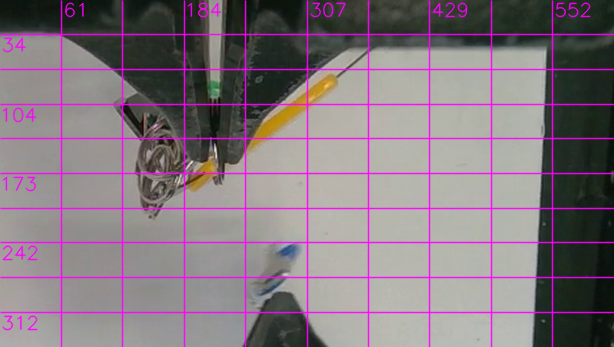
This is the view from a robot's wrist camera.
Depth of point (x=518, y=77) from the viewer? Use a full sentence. The estimated depth of point (x=518, y=77) from the camera is 320 millimetres.
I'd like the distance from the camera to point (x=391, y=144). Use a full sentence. The estimated depth of point (x=391, y=144) from the camera is 343 millimetres.
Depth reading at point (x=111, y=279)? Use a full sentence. The distance between the lens and point (x=111, y=279) is 417 millimetres.
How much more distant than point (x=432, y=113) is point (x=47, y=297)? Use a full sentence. In this image, point (x=47, y=297) is behind point (x=432, y=113) by roughly 103 millimetres.
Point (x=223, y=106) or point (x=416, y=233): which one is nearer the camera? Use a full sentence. For point (x=223, y=106) versus point (x=416, y=233), closer to the camera is point (x=223, y=106).
